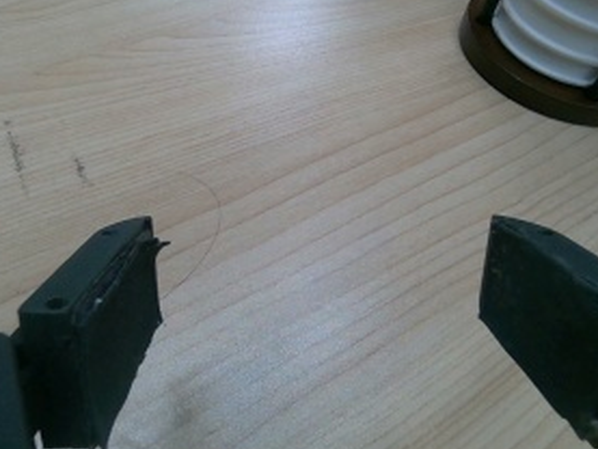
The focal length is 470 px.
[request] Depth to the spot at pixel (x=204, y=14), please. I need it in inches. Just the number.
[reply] 9.5
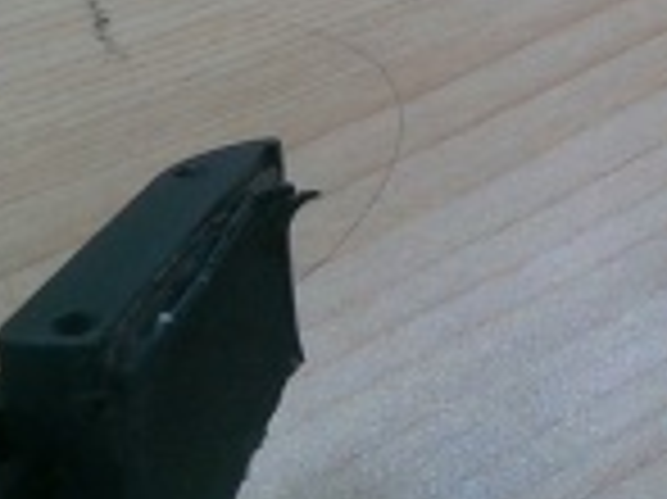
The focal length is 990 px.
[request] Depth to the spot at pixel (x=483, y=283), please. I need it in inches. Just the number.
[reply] 6.2
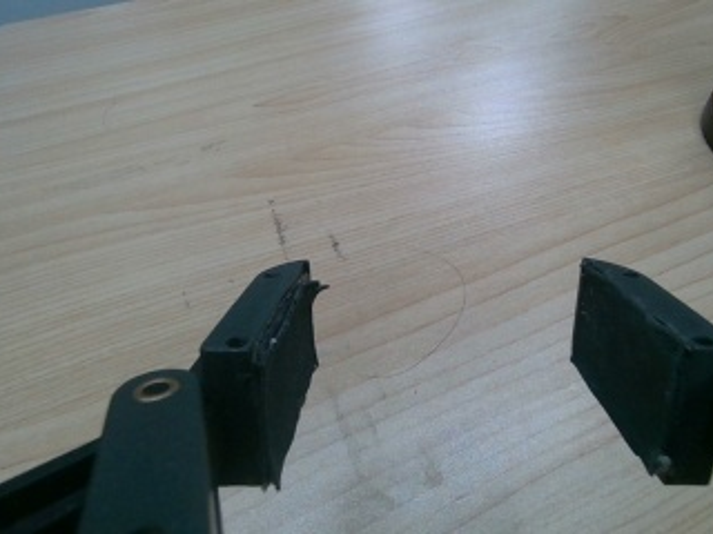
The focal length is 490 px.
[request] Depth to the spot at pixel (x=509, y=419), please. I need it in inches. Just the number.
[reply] 6.1
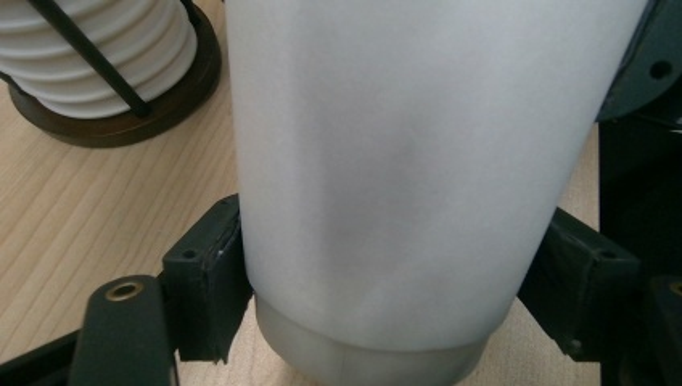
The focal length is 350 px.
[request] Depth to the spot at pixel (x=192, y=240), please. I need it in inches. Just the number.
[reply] 2.9
